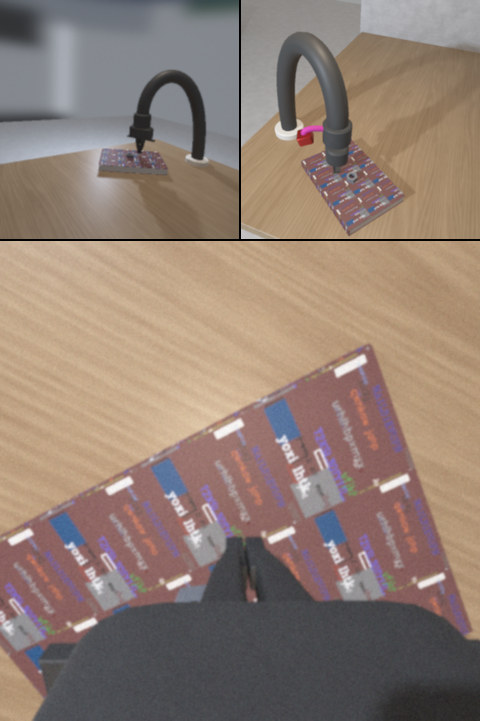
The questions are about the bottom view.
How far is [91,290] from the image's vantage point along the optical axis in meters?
0.133

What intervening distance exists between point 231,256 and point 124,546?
152mm

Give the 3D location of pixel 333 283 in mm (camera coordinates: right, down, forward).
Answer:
(45, -96, 141)

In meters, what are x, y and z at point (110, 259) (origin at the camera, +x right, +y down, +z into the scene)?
(-0.063, -0.107, 0.130)

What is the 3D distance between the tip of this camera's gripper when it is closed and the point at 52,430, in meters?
0.121

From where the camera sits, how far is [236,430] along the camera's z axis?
132 millimetres

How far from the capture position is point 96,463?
0.502 ft

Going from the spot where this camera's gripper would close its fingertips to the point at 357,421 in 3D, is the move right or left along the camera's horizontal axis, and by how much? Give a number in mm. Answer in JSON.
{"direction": "right", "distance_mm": 53}

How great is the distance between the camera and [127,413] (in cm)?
14.8

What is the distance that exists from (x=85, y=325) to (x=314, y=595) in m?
0.185

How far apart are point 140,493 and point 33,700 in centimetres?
18.9

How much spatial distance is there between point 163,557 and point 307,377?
4.44 inches

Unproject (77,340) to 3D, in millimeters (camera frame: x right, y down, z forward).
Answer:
(-84, -72, 137)

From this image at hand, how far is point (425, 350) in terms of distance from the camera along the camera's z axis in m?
0.152

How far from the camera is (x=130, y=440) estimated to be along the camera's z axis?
5.96 inches

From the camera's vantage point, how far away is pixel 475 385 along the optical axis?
0.158 m

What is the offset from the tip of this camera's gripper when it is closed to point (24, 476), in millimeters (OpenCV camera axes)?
(-125, -34, 17)

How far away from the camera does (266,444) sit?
5.28 inches

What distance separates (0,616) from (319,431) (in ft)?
0.647

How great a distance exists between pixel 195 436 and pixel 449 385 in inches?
5.37

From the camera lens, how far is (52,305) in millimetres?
133
